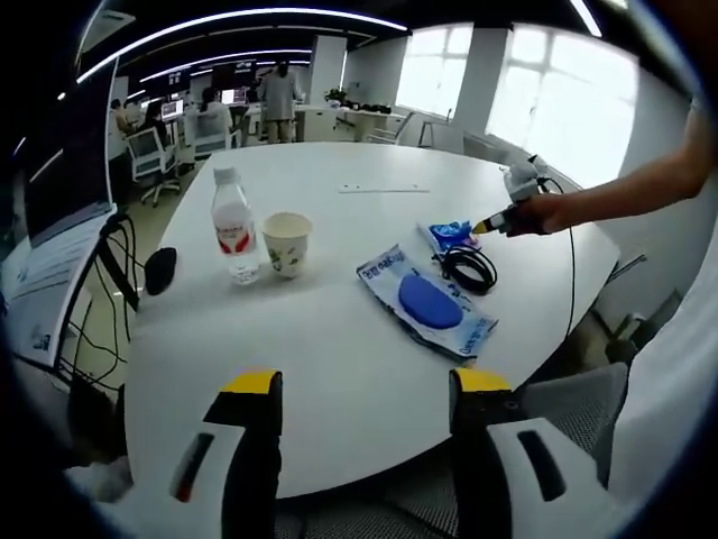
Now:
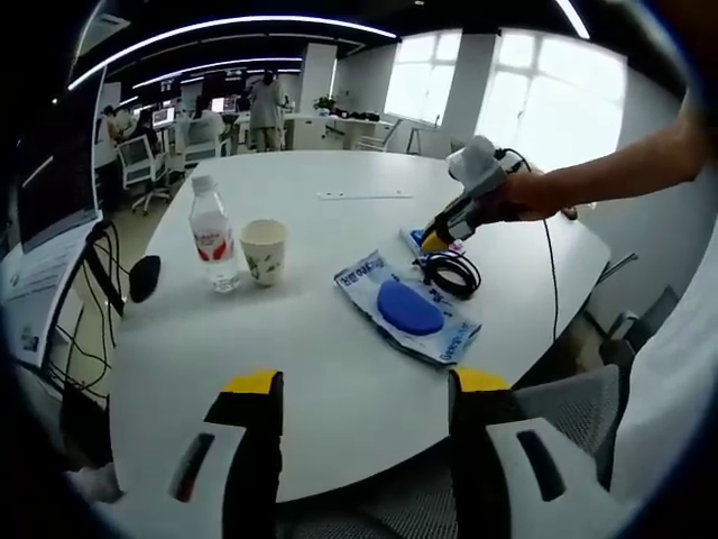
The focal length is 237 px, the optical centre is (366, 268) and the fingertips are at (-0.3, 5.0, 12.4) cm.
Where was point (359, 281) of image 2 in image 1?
[381, 274]
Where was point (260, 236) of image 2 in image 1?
[284, 229]
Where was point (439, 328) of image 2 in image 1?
[458, 322]
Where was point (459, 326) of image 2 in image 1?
[477, 320]
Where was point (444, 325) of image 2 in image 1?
[463, 319]
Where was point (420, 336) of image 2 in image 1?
[440, 330]
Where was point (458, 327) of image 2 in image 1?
[476, 321]
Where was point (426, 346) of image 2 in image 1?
[447, 340]
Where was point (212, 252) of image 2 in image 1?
[235, 244]
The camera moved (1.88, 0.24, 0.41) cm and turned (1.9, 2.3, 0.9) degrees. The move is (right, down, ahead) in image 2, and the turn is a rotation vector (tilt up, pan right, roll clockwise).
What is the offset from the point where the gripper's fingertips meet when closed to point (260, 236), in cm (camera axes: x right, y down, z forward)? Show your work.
In image 1: (284, 229)
Lens distortion: too large to triangulate
Estimated depth ≈ 31.6 cm
Right of the camera ≈ -15.2 cm
Down from the camera ≈ -4.7 cm
From the fingertips = (right, down, depth) − fingertips = (-15.2, -4.7, 31.6) − (-0.3, 5.0, 12.4) = (-14.9, -9.7, 19.2) cm
Between the fingers? no
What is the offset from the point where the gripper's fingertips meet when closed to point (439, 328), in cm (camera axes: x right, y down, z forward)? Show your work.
In image 1: (458, 322)
Lens distortion: too large to triangulate
Estimated depth ≈ 31.7 cm
Right of the camera ≈ 10.3 cm
Down from the camera ≈ 8.4 cm
From the fingertips = (right, down, depth) − fingertips = (10.3, 8.4, 31.7) − (-0.3, 5.0, 12.4) = (10.6, 3.4, 19.3) cm
Between the fingers? no
